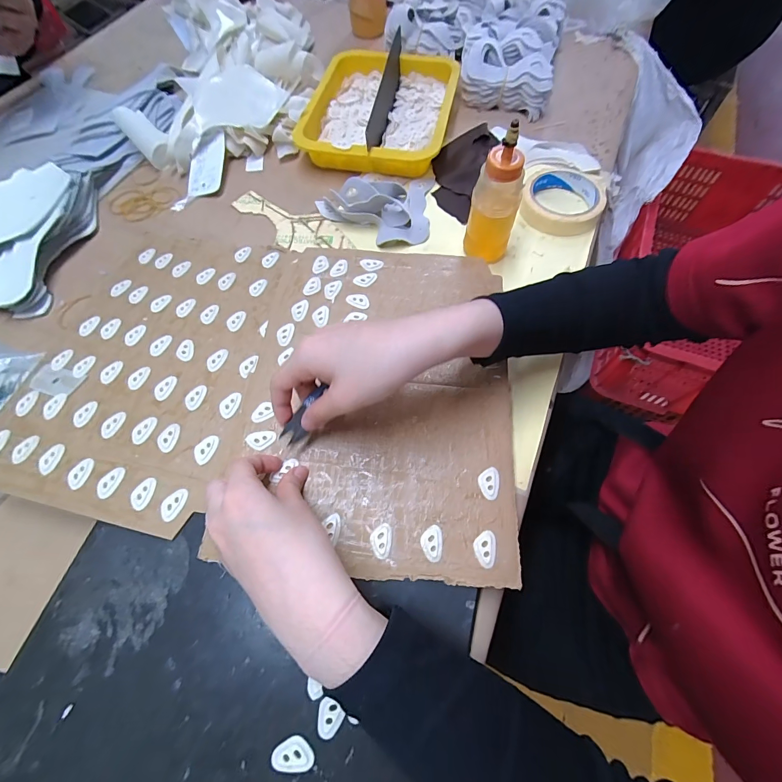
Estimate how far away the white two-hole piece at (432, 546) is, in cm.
28.4
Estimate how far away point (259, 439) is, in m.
0.321
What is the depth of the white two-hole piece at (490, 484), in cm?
30.2
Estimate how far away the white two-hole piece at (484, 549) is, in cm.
28.0
